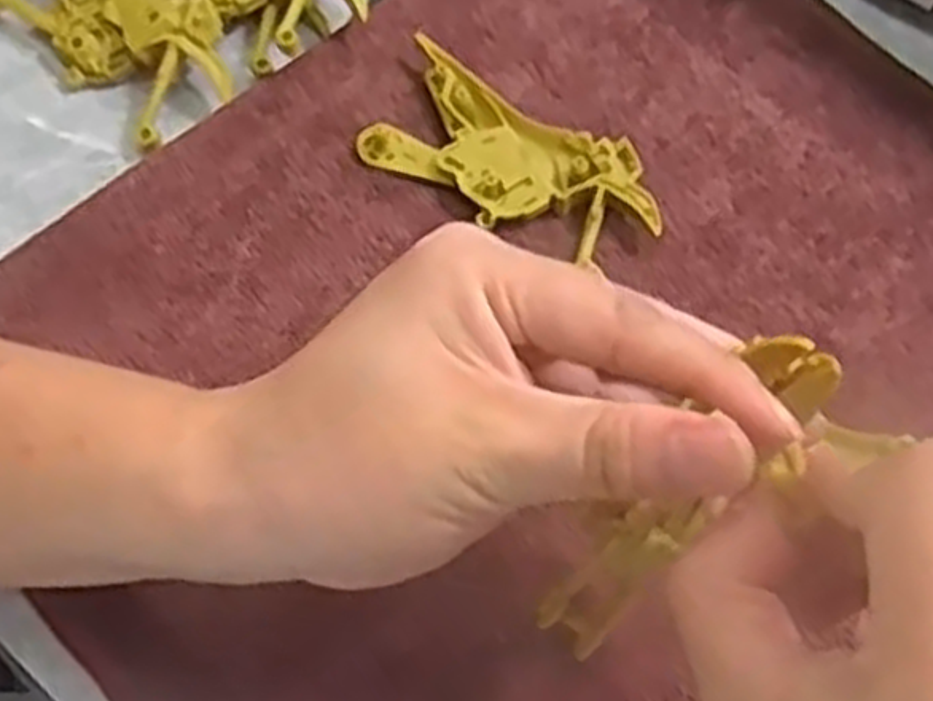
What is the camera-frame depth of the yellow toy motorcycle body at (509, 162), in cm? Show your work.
Edge pixels: (355, 138), (663, 231)
Actual size parallel to the image plane ~ 10.8 cm
Size in pixels = sqrt((663 - 355)**2 + (231 - 138)**2) = 322 px
Focal length ~ 1240 px
Depth = focal length * actual size / size in pixels = 1240 * 10.8 / 322 = 41.6 cm
